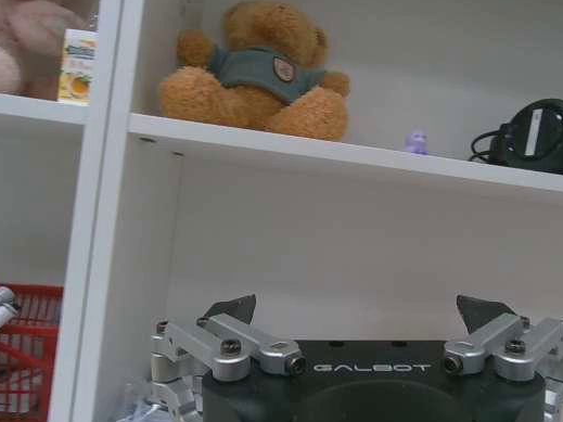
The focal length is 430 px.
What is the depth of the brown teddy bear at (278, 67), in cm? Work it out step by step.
True span ≈ 21.7 cm
Edges: (177, 53), (347, 77)
Span in the image = √((347 - 177)² + (77 - 53)²) = 172 px
Depth = focal length × true span / span in the image = 430 × 21.7 / 172 = 54.2 cm
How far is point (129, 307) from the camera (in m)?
0.47
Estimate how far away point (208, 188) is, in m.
0.64
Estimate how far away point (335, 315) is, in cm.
67.2
